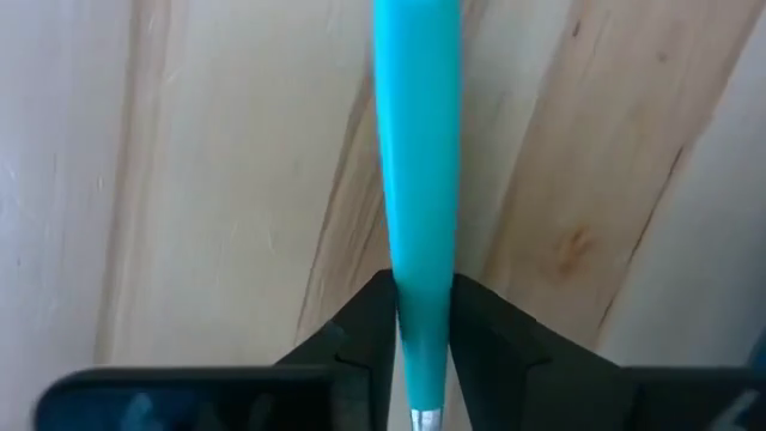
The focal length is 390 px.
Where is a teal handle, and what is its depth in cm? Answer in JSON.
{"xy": [415, 24], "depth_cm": 7.0}
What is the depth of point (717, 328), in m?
0.10
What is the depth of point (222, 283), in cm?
10.0
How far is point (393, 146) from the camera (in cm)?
7.9
